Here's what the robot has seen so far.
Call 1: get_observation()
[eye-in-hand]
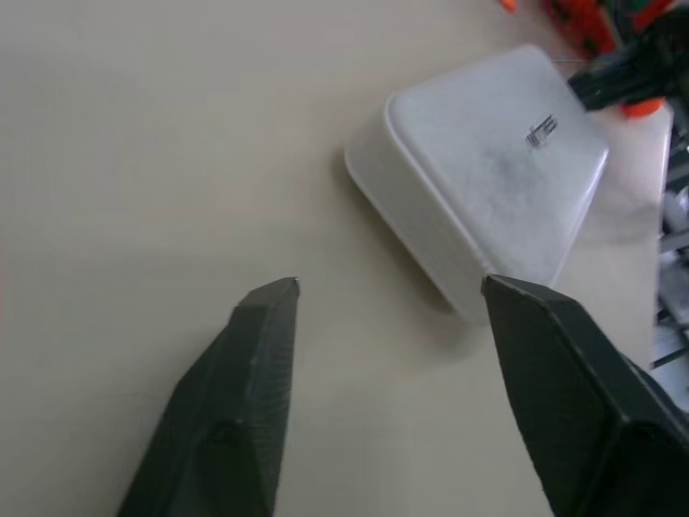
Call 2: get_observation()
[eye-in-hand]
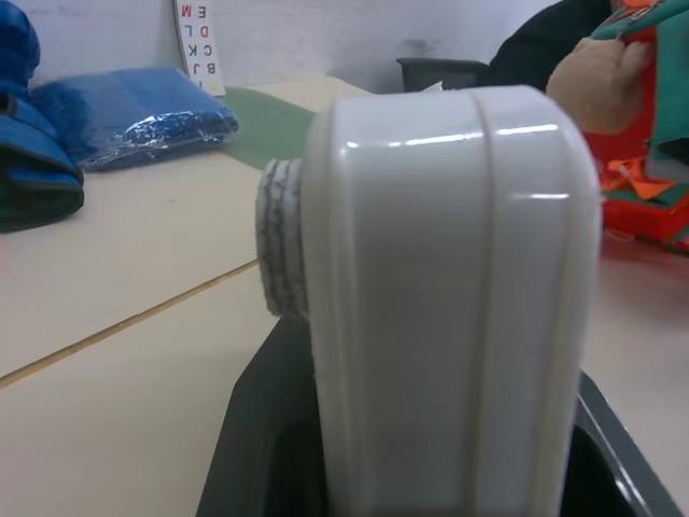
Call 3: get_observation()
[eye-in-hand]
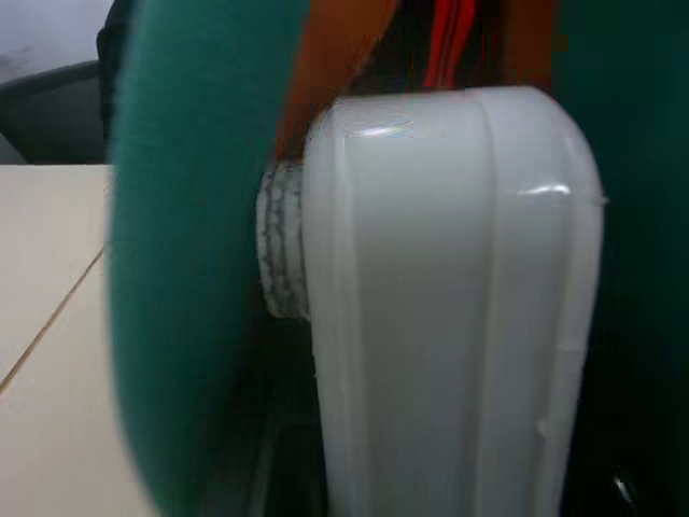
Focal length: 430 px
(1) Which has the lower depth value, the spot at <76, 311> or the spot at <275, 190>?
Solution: the spot at <275, 190>
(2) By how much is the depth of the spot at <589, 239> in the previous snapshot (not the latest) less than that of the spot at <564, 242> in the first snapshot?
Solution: 4.0 in
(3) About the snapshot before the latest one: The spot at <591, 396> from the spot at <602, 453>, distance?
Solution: roughly 0.4 in
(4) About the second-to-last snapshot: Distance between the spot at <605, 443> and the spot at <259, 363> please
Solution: roughly 2.1 in
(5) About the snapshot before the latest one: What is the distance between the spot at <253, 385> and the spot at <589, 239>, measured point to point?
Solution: roughly 2.1 in
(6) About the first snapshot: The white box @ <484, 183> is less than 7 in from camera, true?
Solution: yes
